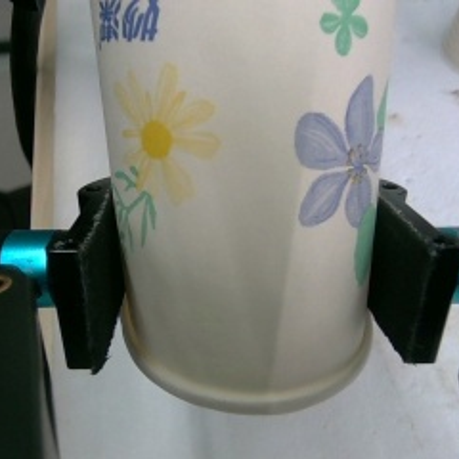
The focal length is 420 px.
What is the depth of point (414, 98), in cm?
26.8
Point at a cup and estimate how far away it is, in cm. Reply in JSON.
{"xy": [243, 192], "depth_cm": 7.3}
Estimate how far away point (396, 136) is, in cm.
25.0
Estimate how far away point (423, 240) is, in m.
0.076
